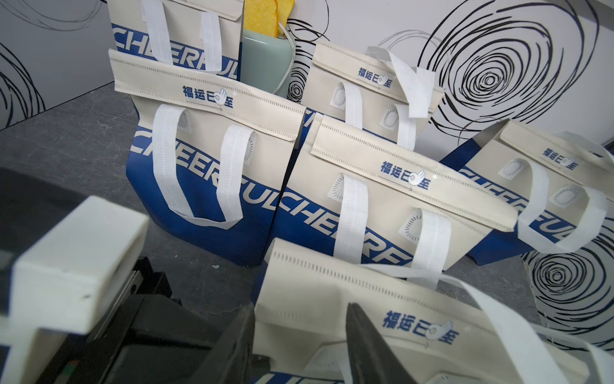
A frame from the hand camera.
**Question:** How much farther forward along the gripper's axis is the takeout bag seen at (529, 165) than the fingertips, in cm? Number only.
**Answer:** 24.9

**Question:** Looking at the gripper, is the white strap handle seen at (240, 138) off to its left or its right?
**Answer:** left

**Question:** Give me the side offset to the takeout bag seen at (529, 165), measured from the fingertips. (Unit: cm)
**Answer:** 34.7 to the right

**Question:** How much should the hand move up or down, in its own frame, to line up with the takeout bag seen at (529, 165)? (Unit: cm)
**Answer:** 2.6 down

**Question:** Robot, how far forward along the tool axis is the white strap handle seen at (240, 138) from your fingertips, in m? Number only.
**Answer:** 0.141

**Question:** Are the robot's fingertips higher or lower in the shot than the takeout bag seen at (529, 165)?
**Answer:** lower

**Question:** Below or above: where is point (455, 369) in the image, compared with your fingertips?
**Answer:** below

